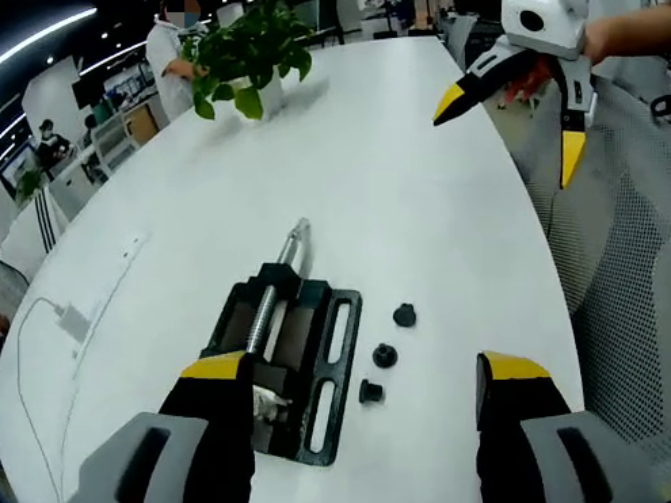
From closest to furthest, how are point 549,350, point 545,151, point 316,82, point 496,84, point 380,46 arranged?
point 549,350 < point 496,84 < point 545,151 < point 316,82 < point 380,46

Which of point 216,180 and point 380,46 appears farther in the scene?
point 380,46

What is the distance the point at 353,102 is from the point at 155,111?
460.7 cm

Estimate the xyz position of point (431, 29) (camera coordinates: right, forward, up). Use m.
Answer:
(1.496, 3.433, 3.608)

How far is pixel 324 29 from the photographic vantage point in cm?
144.3

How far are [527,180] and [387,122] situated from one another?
0.279 metres

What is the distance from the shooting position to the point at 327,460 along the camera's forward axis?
15.9cm

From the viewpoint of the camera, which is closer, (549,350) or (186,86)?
(549,350)

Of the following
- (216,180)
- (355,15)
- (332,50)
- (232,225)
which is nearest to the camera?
(232,225)

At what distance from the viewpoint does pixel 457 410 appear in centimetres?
16.6

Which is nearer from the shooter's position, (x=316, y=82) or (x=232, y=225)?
(x=232, y=225)

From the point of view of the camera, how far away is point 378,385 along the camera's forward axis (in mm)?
187

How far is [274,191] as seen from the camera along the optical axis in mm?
402

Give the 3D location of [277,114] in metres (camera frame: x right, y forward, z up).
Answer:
(-0.153, 0.658, 0.343)

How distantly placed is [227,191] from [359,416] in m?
0.389

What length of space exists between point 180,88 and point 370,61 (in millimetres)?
1044

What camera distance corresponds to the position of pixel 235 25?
48.5 cm

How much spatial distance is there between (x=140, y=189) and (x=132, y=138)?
9.020 feet

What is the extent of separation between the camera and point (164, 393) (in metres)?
0.222

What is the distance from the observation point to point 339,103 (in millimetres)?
611

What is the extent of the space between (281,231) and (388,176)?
0.155m

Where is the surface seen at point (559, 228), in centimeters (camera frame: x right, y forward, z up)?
(23.5, 23.5, 2.1)

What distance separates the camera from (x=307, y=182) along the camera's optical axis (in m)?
0.399
